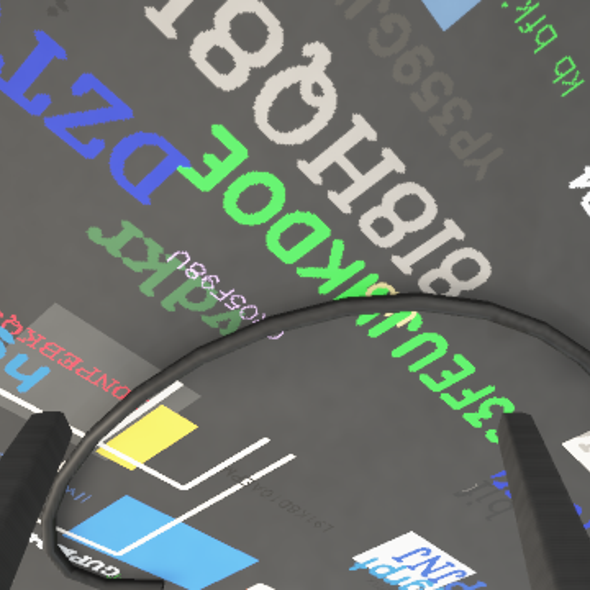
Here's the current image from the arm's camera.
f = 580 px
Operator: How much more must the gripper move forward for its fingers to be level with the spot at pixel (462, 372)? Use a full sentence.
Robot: The approach depth from the fingertips to the spot at pixel (462, 372) is about 1.2 cm.
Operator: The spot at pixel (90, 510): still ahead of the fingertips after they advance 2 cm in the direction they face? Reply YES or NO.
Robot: NO
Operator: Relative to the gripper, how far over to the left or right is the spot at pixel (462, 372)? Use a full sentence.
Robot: The left-right offset of the spot at pixel (462, 372) with respect to the end effector is 4.5 cm to the right.
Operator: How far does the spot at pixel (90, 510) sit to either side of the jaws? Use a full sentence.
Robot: The off-center distance of the spot at pixel (90, 510) from the gripper centerline is 6.8 cm to the left.
